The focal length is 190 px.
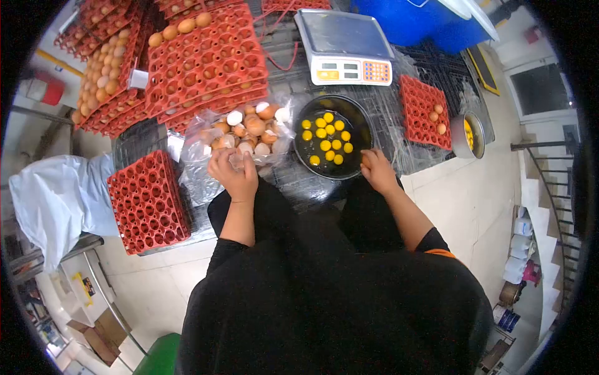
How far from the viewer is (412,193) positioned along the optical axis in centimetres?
82.7

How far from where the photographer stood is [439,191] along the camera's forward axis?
848mm

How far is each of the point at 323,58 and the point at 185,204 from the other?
668 mm

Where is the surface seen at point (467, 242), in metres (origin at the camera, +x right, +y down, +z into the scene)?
(1.347, 0.398, 0.976)

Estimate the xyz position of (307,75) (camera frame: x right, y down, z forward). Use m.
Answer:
(0.049, -0.416, 0.604)

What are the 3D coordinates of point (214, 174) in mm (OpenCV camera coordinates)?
(-152, -32, 347)

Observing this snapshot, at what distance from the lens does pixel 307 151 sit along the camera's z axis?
0.602 m

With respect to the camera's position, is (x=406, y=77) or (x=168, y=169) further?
(x=406, y=77)

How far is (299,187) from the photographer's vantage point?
62.1cm

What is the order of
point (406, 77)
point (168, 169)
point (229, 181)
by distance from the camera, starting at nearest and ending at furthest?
point (229, 181) < point (168, 169) < point (406, 77)

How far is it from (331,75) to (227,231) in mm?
567

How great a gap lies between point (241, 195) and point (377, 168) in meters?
0.324

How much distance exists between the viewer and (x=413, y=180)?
793 millimetres

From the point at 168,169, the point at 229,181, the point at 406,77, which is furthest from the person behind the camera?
the point at 406,77

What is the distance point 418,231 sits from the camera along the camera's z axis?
36.0 cm

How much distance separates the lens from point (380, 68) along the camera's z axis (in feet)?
1.839

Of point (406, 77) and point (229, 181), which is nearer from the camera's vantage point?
point (229, 181)

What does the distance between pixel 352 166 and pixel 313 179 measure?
0.472ft

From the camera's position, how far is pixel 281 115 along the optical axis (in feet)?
1.565

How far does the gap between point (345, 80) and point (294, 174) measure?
0.372 m

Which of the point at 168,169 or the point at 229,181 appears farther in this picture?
the point at 168,169

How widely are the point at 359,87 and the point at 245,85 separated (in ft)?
1.529

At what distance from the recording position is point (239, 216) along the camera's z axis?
14.06 inches
